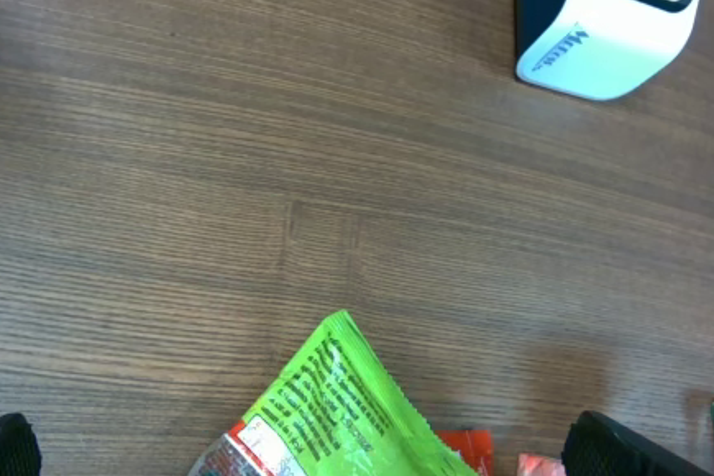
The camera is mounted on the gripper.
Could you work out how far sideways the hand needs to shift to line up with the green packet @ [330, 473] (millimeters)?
Maybe 11 mm right.
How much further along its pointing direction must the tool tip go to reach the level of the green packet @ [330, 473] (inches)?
About 3.6 in.
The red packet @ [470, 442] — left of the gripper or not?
no
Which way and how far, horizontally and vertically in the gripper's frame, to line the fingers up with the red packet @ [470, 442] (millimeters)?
It's 85 mm right and 133 mm down in the gripper's frame.
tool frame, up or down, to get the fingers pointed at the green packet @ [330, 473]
It's down in the gripper's frame.
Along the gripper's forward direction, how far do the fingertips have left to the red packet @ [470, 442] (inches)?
Estimated 5.2 in.
